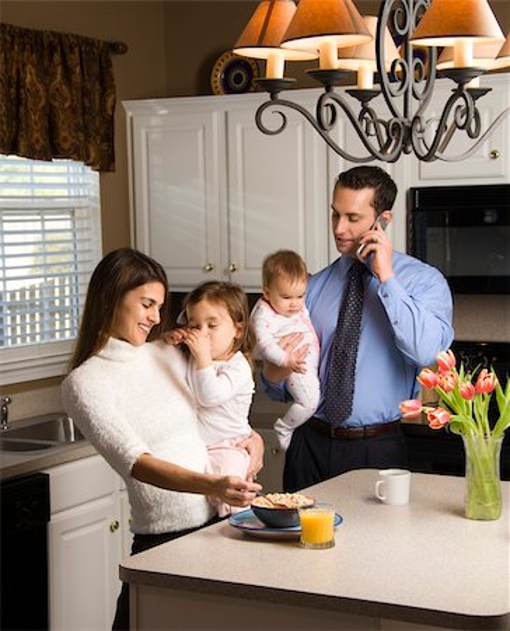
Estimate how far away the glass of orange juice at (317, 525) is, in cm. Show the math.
Opposite edges: (317, 507), (317, 548)
Real size ≈ 8.9 cm
Size in the image = 548 - 507 = 41 px
Focal length ≈ 1180 px
Depth = focal length · real size / size in the image = 1180 · 8.9 / 41 = 256.1 cm
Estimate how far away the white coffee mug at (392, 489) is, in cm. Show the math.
Opposite edges: (392, 469), (392, 505)
Real size ≈ 9.1 cm
Size in the image = 505 - 469 = 36 px
Depth = focal length · real size / size in the image = 1180 · 9.1 / 36 = 298.3 cm
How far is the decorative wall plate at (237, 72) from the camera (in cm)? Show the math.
Opposite edges: (210, 73), (258, 73)
Real size ≈ 21.2 cm
Size in the image = 258 - 210 = 48 px
Depth = focal length · real size / size in the image = 1180 · 21.2 / 48 = 521.2 cm
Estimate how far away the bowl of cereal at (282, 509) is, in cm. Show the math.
Opposite edges: (251, 505), (313, 505)
Real size ≈ 13.7 cm
Size in the image = 313 - 251 = 62 px
Depth = focal length · real size / size in the image = 1180 · 13.7 / 62 = 260.7 cm
